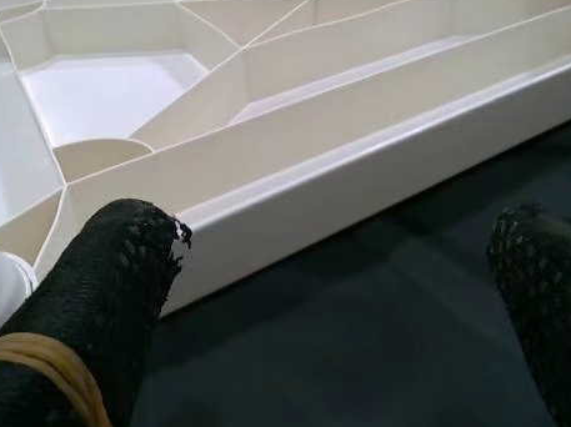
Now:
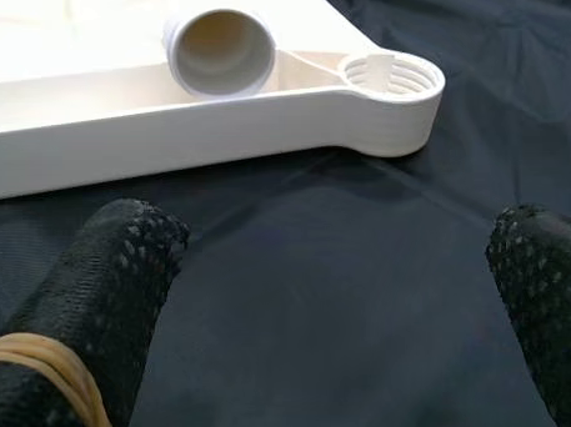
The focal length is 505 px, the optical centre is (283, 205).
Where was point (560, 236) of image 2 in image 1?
on the gripper
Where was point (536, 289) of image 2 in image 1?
on the gripper
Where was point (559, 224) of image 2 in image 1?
on the gripper
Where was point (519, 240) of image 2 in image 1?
on the gripper
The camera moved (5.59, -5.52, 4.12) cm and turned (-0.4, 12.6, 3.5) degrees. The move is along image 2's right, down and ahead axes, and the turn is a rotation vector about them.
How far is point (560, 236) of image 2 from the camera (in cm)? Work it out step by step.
Same point in image 1: it moves with the camera, so can't triangulate
Depth by eye ~ 7.9 cm
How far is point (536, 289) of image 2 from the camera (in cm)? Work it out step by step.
Same point in image 1: it moves with the camera, so can't triangulate
Depth by eye ~ 8.1 cm
